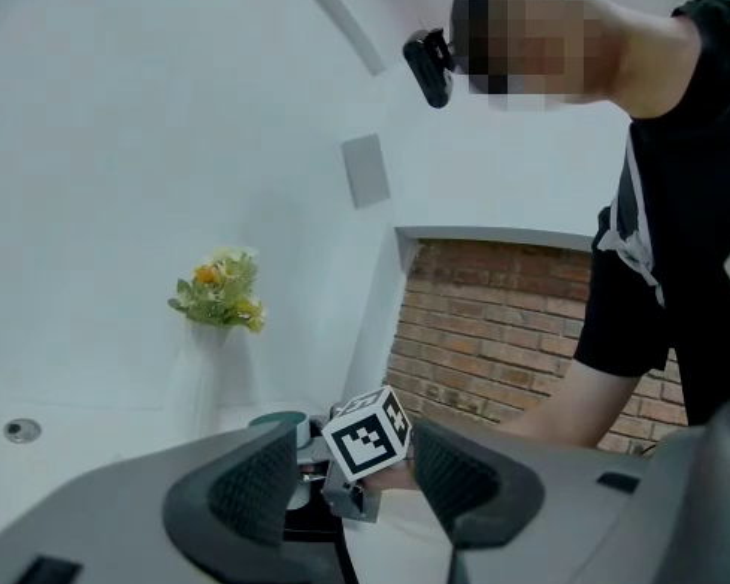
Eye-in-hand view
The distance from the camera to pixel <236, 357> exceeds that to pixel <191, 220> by 4.2 inches.
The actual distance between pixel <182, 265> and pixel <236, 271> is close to 7.9 inches.
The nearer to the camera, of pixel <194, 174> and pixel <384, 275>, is pixel <194, 174>.
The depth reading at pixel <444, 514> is 2.4 inches.
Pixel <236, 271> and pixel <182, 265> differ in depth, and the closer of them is pixel <236, 271>.
